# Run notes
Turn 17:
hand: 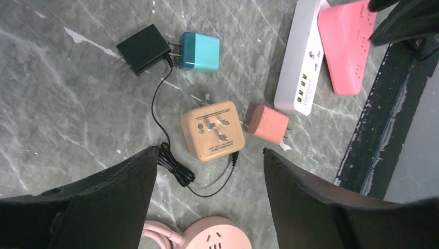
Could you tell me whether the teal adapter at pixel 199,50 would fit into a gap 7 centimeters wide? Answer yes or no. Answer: yes
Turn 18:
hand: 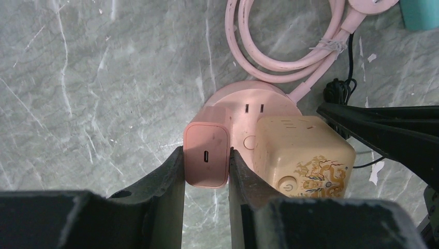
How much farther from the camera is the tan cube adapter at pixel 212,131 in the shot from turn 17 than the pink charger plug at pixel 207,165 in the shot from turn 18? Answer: 10.7 centimeters
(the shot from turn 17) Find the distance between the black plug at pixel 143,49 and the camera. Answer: 24.5 centimeters
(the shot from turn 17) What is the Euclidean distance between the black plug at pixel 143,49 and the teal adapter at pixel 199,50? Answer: 6.2 centimeters
